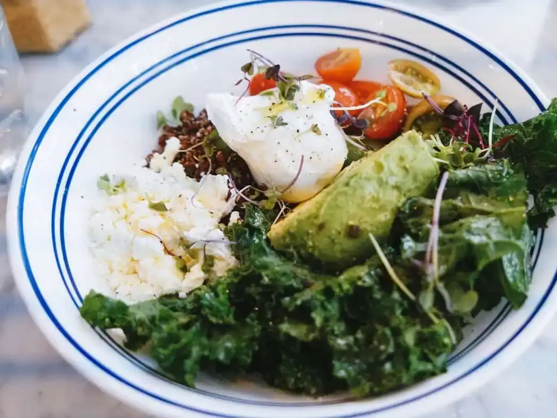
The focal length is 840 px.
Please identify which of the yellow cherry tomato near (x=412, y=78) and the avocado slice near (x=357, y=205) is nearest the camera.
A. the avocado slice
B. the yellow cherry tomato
A. the avocado slice

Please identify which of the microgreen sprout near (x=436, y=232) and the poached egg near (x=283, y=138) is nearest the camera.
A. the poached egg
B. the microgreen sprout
B. the microgreen sprout

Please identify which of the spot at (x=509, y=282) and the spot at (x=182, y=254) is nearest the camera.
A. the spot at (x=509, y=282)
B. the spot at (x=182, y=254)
A. the spot at (x=509, y=282)

